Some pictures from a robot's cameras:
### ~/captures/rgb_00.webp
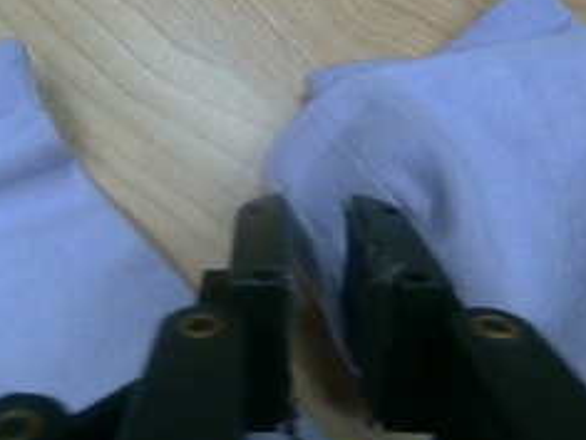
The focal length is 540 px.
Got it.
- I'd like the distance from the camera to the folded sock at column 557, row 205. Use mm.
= 94
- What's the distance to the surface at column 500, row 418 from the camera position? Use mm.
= 57
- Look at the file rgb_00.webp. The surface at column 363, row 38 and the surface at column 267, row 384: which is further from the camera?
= surface at column 363, row 38
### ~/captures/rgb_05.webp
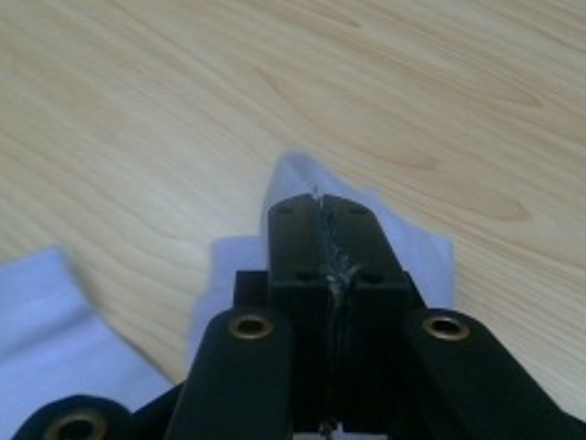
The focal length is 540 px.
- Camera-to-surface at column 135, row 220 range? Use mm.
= 219
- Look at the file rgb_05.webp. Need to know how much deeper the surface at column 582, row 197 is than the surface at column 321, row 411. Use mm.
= 153
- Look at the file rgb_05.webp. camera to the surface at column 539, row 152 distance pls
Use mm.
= 248
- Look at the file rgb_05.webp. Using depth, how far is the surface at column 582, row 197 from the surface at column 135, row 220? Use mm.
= 189
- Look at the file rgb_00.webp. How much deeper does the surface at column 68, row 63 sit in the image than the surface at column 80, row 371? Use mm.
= 32
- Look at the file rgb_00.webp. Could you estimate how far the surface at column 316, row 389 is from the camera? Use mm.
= 117
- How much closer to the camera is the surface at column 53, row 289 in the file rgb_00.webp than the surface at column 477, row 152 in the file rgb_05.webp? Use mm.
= 134
